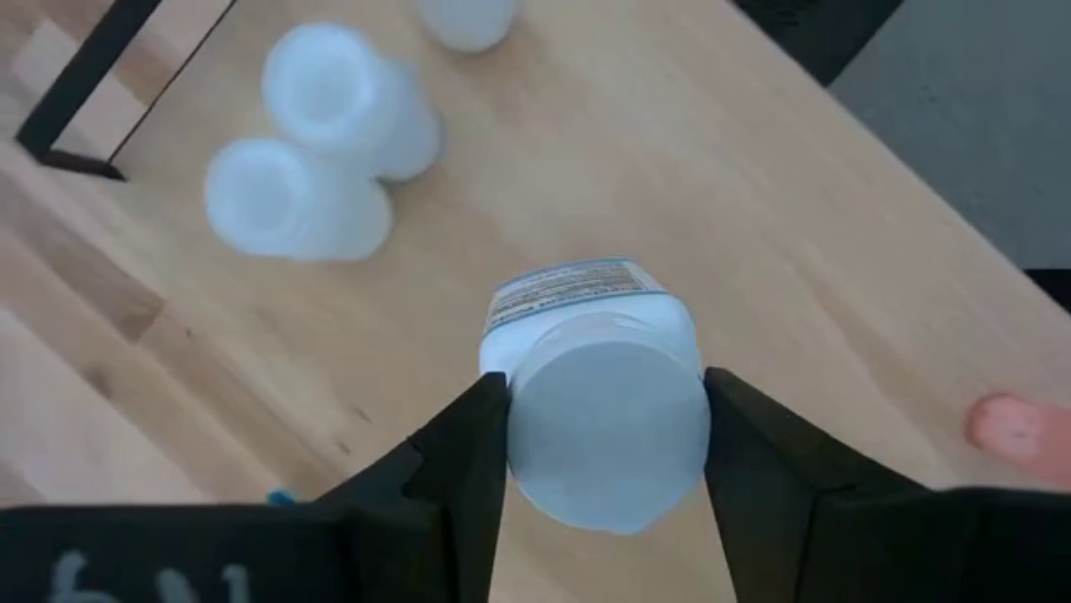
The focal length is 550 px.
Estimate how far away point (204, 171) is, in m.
0.208
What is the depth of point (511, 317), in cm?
12.1
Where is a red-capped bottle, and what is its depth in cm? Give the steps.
Location: (1013, 426)
Edge pixels: (1016, 466), (1030, 400)
Apparent size = √((1030 − 1016)² + (466 − 400)²) = 67 px
Actual size ≈ 2.2 cm
Distance = focal length × actual size ÷ apparent size = 550 × 2.2 ÷ 67 = 18.1 cm
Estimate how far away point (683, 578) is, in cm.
20.1
